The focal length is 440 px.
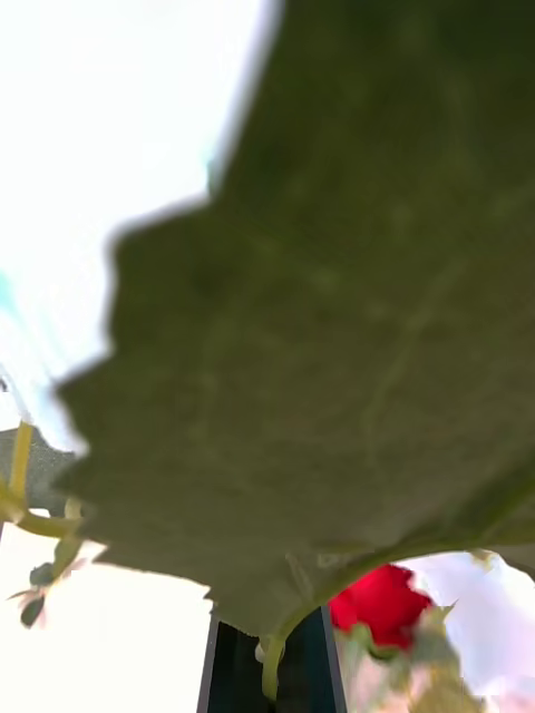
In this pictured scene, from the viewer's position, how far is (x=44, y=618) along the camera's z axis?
0.50 m

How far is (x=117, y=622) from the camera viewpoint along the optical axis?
45.9cm

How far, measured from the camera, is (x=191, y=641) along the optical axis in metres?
0.41

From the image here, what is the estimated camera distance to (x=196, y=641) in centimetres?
40.6

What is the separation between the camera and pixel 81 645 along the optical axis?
45.2 centimetres

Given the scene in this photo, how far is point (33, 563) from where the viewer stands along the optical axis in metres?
0.59

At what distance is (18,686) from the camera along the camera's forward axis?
0.44 meters

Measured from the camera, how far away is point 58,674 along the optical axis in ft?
1.43

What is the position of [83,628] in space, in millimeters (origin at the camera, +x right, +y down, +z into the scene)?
(-193, 293, 468)

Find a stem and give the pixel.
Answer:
(270, 666)
